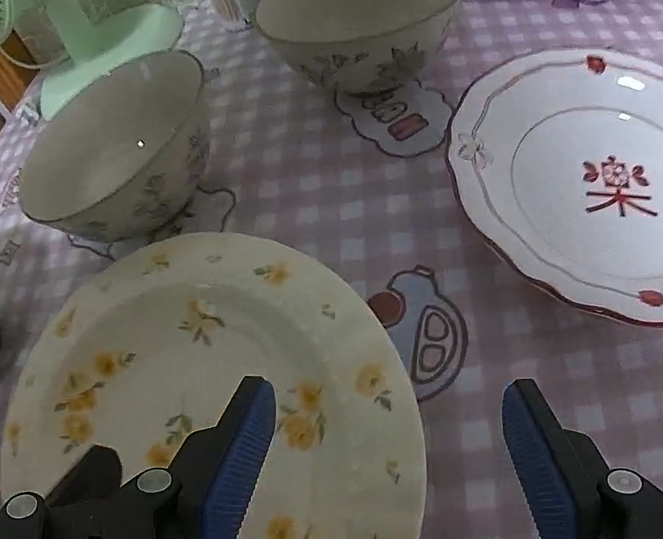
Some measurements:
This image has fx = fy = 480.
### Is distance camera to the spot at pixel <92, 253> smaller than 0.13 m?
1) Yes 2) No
2

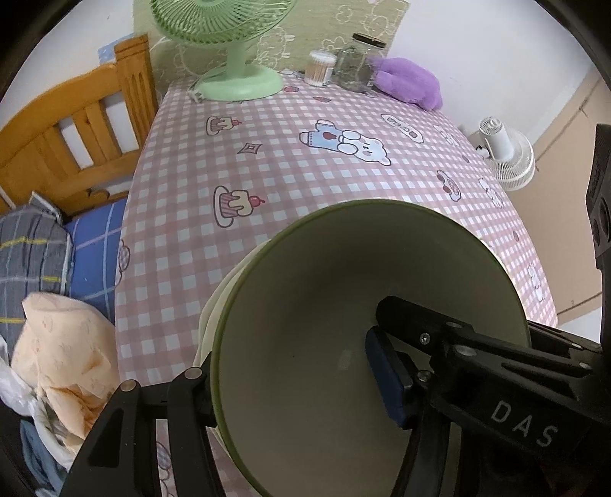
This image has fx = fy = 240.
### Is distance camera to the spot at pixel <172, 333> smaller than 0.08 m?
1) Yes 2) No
2

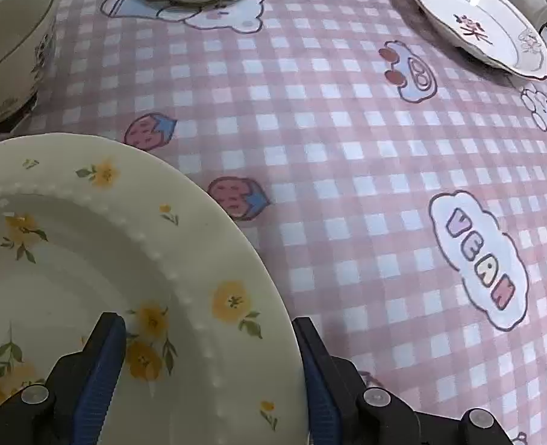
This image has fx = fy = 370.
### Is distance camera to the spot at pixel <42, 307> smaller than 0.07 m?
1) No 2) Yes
1

